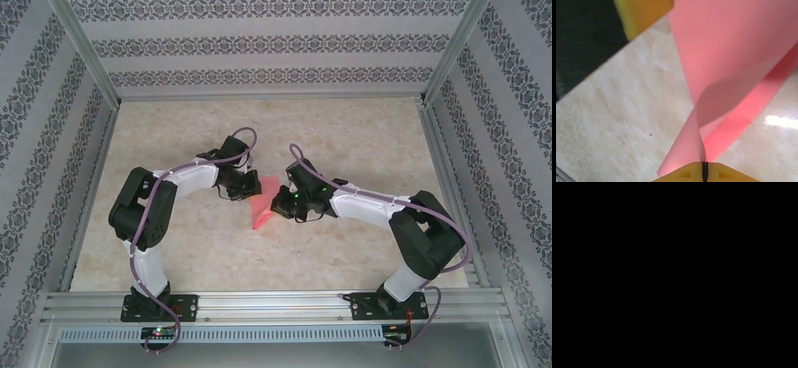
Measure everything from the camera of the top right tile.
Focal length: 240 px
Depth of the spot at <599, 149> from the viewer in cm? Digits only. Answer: 35.6
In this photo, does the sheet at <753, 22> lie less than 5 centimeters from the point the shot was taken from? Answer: Nope.
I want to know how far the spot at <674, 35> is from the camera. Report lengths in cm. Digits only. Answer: 16.5
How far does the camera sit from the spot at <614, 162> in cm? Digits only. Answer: 32.9
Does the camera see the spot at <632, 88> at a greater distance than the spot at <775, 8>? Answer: Yep.
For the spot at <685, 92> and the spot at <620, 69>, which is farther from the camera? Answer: spot at <620, 69>
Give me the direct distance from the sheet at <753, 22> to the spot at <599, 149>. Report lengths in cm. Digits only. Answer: 30.4
